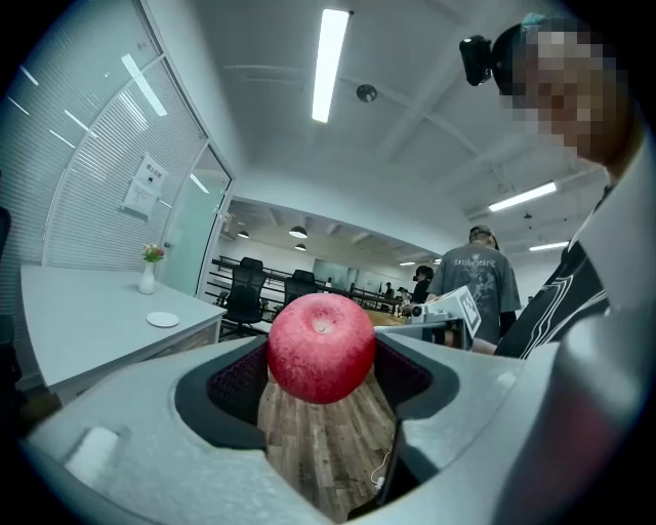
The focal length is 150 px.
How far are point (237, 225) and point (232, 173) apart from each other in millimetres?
3054

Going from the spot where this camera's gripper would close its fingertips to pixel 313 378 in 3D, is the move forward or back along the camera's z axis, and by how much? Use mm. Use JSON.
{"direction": "back", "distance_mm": 41}

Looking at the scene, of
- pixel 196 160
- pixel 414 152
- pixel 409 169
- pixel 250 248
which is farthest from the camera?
pixel 250 248

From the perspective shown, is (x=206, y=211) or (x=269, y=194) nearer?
(x=206, y=211)

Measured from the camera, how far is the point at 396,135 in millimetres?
2122

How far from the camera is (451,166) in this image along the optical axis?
2286mm

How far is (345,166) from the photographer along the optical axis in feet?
9.036

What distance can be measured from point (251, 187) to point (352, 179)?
1861 millimetres

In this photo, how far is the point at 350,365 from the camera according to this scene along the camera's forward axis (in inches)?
2.87

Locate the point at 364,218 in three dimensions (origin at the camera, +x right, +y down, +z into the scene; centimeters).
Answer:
(68.8, -76.0, 271.6)

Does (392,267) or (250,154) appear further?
(392,267)

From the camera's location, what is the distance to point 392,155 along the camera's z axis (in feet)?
8.395

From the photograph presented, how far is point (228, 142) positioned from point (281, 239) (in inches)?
134.93

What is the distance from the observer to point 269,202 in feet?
8.061

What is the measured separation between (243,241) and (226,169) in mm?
3170

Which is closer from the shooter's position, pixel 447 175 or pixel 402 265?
pixel 447 175

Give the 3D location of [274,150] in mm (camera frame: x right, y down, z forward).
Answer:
(-1021, -2155, 2552)

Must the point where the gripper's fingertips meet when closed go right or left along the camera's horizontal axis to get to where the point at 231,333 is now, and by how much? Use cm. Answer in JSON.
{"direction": "left", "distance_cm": 146.3}

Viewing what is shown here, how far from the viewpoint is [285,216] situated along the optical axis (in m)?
4.932

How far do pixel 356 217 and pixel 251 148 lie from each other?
2384 millimetres

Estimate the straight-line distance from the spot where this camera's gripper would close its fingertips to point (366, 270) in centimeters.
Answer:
535.9

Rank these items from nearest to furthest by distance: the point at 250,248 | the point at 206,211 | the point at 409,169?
the point at 206,211 → the point at 409,169 → the point at 250,248

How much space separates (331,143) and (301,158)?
0.667m

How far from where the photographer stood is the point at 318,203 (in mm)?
2598

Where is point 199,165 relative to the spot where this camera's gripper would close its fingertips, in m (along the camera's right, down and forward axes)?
(-1.593, -1.239, 1.306)

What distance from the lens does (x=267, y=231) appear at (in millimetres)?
4896

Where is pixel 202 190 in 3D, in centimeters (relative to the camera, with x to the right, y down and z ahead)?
(-168.8, -95.9, 165.9)
